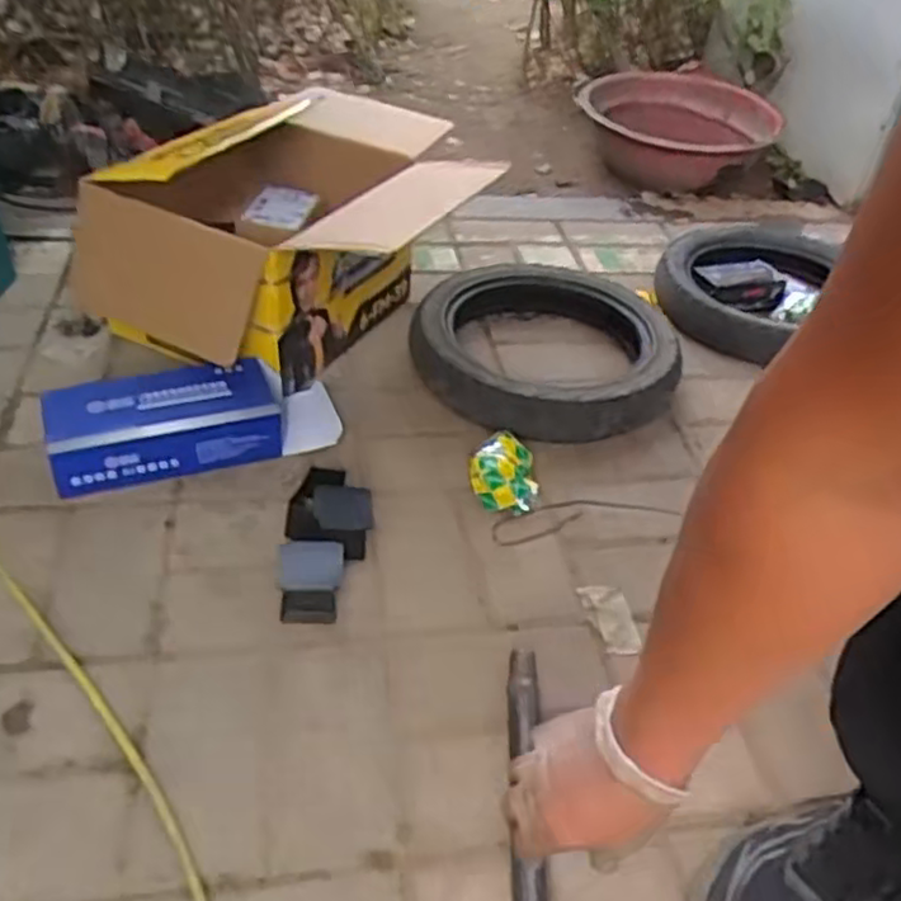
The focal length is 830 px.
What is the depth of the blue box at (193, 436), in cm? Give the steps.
Edges: (46, 446), (328, 393)
Real span ≈ 32.1 cm
Span in pixels = √((328 - 46)² + (446 - 393)²) = 287 px
Distance = focal length · real span / span in pixels = 830 · 32.1 / 287 = 92.8 cm
